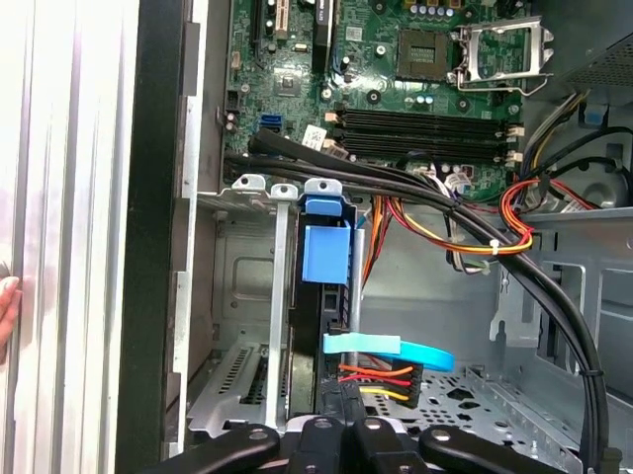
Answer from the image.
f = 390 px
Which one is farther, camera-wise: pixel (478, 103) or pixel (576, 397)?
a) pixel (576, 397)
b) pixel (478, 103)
b)
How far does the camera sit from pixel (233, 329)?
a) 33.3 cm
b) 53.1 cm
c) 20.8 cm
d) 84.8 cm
a)
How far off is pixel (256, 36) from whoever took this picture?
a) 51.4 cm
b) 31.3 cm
b)
